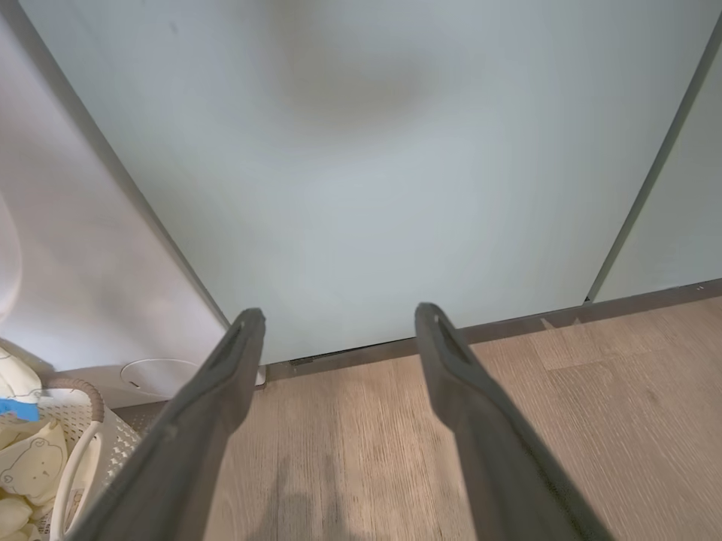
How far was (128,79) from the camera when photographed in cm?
20.7

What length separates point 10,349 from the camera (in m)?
0.371

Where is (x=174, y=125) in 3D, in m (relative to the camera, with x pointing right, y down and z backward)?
(-0.121, -0.094, -0.230)

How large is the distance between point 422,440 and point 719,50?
0.460 m

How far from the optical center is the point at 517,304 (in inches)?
17.63

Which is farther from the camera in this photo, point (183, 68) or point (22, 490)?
point (22, 490)

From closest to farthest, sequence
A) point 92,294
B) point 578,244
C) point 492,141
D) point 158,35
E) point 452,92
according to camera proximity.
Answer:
1. point 158,35
2. point 452,92
3. point 492,141
4. point 92,294
5. point 578,244

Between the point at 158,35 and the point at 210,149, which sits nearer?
the point at 158,35

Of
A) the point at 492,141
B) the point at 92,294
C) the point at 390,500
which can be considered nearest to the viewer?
the point at 492,141

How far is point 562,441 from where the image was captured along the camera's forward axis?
1.467ft

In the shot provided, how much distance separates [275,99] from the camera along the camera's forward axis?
230 millimetres

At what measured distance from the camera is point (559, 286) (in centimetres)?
43.2

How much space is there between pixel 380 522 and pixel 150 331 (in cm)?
33.3

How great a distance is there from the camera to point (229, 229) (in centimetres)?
30.0

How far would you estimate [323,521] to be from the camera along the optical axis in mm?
417

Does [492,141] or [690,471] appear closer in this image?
[492,141]

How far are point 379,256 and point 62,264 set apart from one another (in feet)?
0.917

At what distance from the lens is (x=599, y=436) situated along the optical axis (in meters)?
0.445

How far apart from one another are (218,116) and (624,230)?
391mm

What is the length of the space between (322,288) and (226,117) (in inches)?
7.50

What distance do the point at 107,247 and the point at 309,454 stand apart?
34.2 cm

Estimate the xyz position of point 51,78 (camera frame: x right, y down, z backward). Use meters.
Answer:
(-0.181, -0.113, -0.199)

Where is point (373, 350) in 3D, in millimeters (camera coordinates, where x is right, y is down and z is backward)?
(20, 121, -554)
